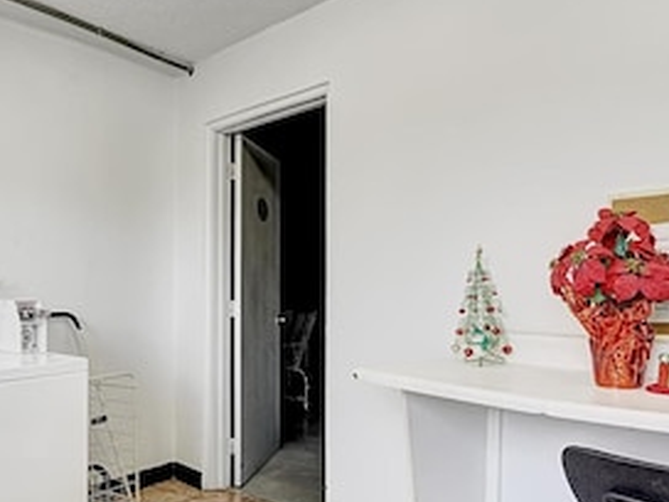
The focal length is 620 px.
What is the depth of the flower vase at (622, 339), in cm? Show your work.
Endpoints: (616, 306), (616, 389)
Real span: about 24.6 cm
Span in pixels = 389 - 306 = 83 px
Depth = focal length * real span / span in pixels = 620 * 24.6 / 83 = 183.8 cm
